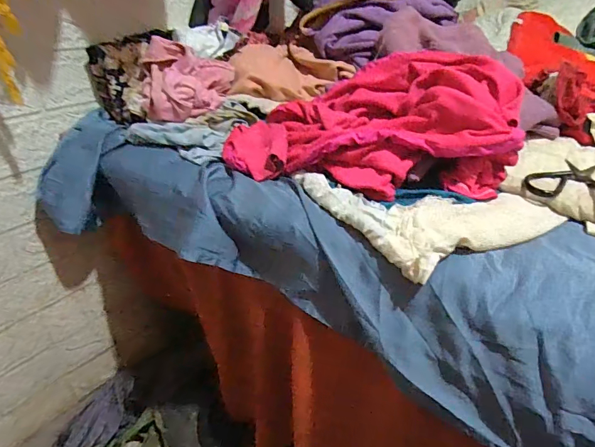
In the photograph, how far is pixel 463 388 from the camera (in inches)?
15.87

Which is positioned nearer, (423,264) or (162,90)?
(423,264)

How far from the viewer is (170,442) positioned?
0.83m

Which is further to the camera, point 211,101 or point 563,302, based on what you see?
point 211,101

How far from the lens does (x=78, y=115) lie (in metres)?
0.66

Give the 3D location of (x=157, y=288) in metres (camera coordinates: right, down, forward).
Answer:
(-0.273, 0.127, 0.854)

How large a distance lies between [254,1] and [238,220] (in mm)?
461

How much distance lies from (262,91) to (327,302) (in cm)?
40.8

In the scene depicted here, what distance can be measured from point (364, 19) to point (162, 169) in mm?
450

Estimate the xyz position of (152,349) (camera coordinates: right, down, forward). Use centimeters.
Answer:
(-28.6, 25.3, 87.1)

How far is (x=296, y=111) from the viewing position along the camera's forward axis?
1.959 feet

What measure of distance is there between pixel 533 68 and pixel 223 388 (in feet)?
2.88

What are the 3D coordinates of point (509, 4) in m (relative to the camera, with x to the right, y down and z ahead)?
(0.968, -0.998, 1.765)

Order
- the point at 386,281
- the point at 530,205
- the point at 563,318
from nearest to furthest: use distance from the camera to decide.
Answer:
the point at 563,318, the point at 386,281, the point at 530,205

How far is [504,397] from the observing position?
1.245ft

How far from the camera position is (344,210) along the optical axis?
459 millimetres

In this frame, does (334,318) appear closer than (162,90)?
Yes

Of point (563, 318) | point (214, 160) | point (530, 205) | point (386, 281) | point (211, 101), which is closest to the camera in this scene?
point (563, 318)

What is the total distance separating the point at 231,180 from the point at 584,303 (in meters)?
0.41

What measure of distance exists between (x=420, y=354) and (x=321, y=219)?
180 millimetres

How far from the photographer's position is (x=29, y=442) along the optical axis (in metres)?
0.79

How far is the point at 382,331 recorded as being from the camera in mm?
432

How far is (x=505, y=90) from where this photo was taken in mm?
481
